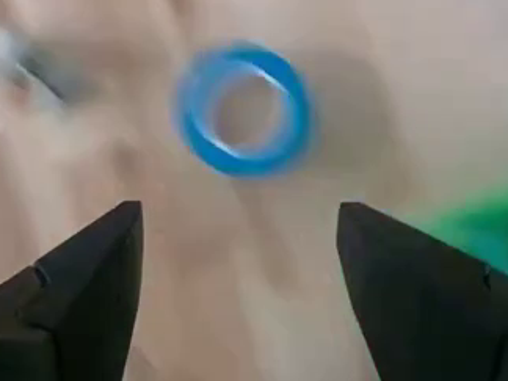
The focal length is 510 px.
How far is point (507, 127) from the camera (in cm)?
24.0
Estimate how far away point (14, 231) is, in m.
0.300
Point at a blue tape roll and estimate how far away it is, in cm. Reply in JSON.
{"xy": [226, 66], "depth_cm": 25.4}
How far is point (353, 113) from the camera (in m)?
0.257
